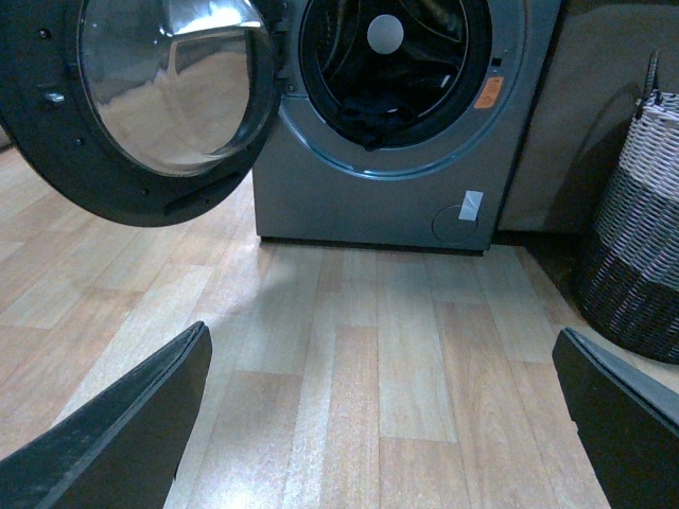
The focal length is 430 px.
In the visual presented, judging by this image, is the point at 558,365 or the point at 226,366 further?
the point at 226,366

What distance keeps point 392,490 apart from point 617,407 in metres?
0.602

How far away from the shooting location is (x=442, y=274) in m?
1.078

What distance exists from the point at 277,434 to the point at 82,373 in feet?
1.218

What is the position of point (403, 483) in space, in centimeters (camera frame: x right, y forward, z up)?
(9.4, 61.2, -32.3)

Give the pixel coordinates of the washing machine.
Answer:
(361, 202)

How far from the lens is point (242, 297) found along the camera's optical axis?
0.953 m

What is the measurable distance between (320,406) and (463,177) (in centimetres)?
61.3

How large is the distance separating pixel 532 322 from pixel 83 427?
0.997 meters

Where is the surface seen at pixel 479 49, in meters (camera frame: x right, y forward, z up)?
(0.279, 0.837, 0.421)

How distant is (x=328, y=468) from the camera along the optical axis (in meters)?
0.626

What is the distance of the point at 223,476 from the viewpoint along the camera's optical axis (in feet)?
1.987

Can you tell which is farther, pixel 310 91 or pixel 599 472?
pixel 310 91

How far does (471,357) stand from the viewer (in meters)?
0.839

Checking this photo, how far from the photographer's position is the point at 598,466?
87 millimetres

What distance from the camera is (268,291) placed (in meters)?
0.977

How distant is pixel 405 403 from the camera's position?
737mm

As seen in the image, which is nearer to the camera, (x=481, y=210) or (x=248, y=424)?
(x=248, y=424)
